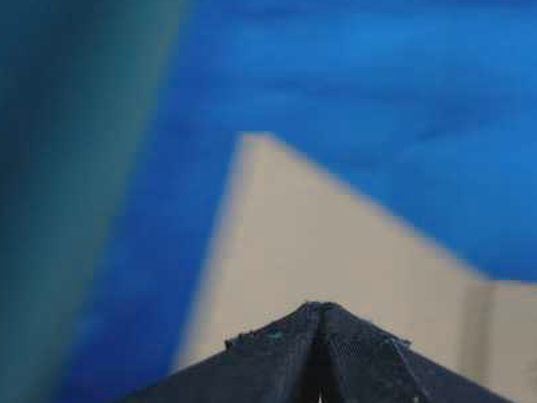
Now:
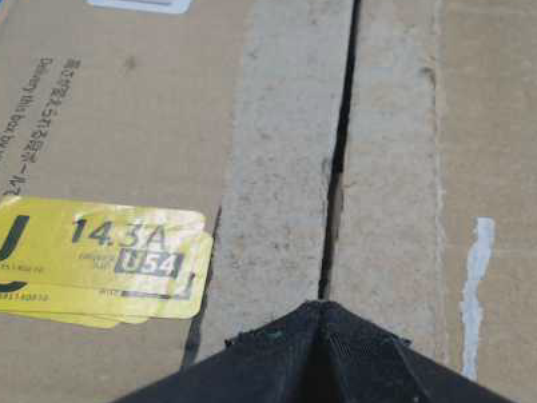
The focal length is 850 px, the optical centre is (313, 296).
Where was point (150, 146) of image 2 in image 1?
out of view
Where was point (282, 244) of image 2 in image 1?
out of view
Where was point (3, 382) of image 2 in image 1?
out of view
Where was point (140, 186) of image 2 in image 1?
out of view
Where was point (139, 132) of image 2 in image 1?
out of view
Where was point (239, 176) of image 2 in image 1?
out of view
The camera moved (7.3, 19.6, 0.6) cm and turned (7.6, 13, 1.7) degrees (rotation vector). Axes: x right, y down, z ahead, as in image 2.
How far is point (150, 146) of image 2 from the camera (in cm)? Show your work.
In image 1: out of view, so can't triangulate
Depth ~ 19.7 cm
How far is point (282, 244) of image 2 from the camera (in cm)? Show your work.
In image 1: out of view, so can't triangulate
Depth ~ 18.6 cm
